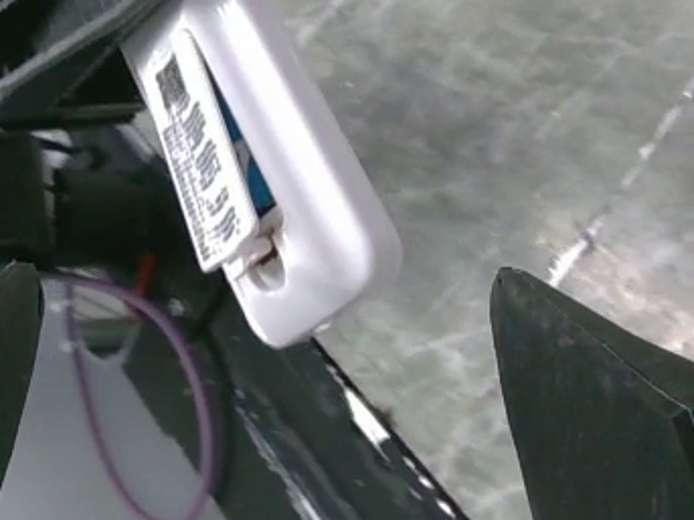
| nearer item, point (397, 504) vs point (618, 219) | Point (618, 219) |
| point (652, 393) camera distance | 4 inches |
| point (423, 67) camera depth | 15 inches |
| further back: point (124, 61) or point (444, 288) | Point (444, 288) |
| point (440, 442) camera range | 15 inches |
